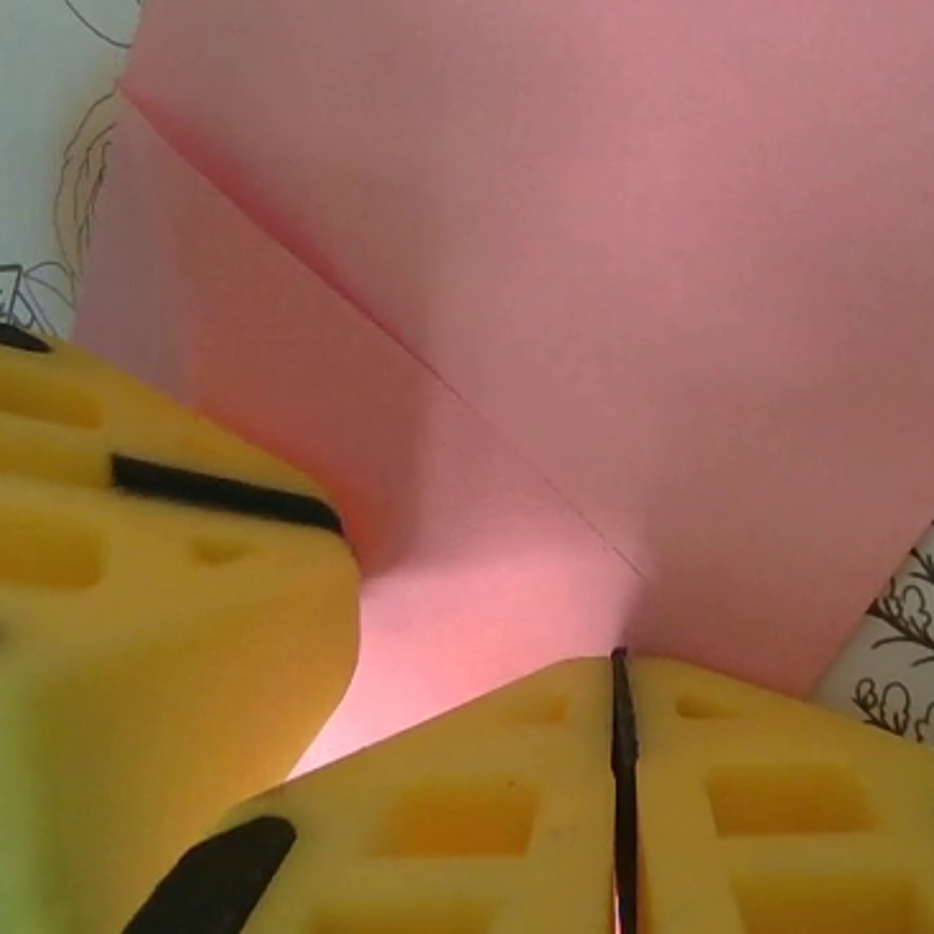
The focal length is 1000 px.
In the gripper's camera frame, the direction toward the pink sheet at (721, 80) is up.
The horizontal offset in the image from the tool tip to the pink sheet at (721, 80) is 0.3 in to the right.
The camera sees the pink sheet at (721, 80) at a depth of 3.0 in.
